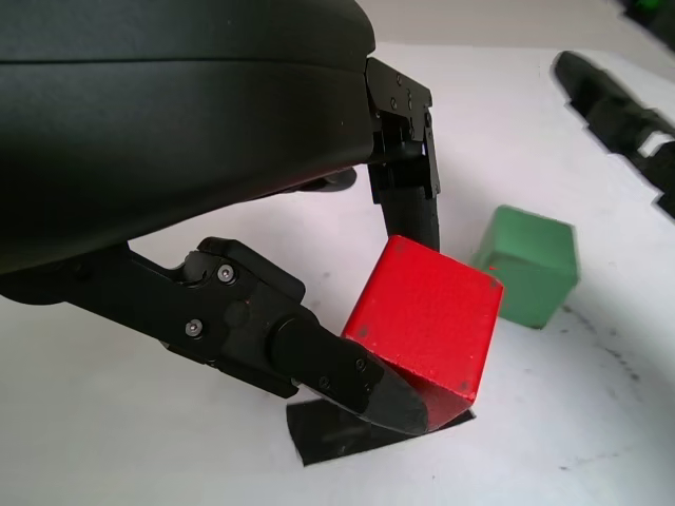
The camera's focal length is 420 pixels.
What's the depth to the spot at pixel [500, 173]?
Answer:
14.2 inches.
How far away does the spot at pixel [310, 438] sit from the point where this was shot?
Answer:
7.4 inches.
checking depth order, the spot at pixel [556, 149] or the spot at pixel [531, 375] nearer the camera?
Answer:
The spot at pixel [531, 375].
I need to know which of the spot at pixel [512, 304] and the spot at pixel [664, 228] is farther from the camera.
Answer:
The spot at pixel [664, 228].
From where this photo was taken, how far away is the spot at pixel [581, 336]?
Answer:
9.9 inches.
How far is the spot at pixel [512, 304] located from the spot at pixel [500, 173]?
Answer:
6.2 inches.
